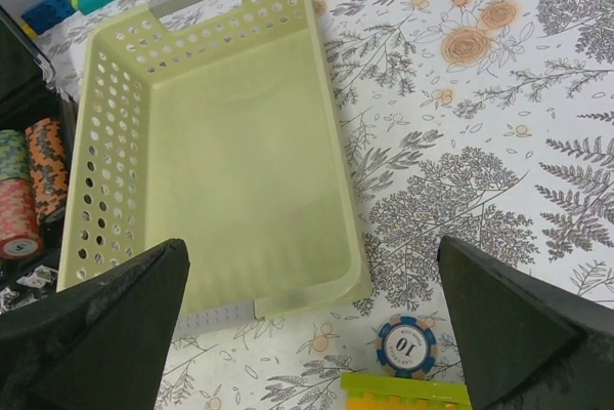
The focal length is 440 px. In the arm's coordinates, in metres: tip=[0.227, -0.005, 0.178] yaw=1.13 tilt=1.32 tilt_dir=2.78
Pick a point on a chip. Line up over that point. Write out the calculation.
Chip: pixel (407, 349)
Spot straight below the gripper: (396, 324)
Gap right in the picture ≈ 0.006 m
Gap up in the picture ≈ -0.016 m
Picture right, in the arm's axes = (cos(yaw), sin(yaw)) = (cos(1.13), sin(1.13)) = (0.427, 0.904)
Picture up, in the arm's axes = (-sin(yaw), cos(yaw)) = (-0.904, 0.427)
Move = gap right · picture right + gap up · picture up = 0.006 · (0.427, 0.904) + (-0.016) · (-0.904, 0.427) = (0.017, -0.001) m
Goal = tip + move = (0.227, -0.005) + (0.017, -0.001) = (0.244, -0.006) m
Distance to move = √(0.017² + (-0.001)²) = 0.017 m
Lined up already (within 0.02 m)? 0.017 < 0.02, so yes
